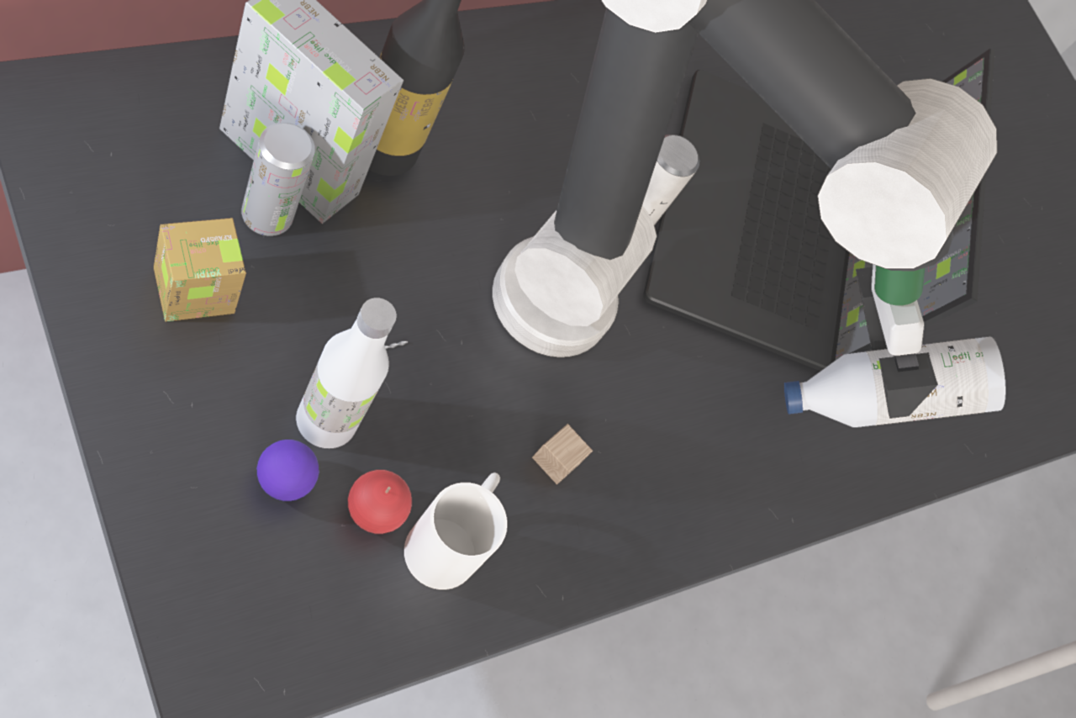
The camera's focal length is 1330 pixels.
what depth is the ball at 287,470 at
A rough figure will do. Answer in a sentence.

The distance between the camera and the ball at 287,470 comes out to 1.2 metres.

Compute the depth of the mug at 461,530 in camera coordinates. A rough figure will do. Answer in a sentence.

Along the camera's viewing axis, the mug at 461,530 is 1.3 metres out.

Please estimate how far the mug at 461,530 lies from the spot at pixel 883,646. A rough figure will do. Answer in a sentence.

The distance separating the mug at 461,530 and the spot at pixel 883,646 is roughly 1.1 metres.

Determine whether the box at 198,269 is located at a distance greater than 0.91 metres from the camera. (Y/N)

Y

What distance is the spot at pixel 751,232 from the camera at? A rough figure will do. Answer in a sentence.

The image puts the spot at pixel 751,232 at a depth of 1.6 metres.

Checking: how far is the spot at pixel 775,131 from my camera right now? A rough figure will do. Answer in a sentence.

The range from the camera to the spot at pixel 775,131 is 1.7 metres.

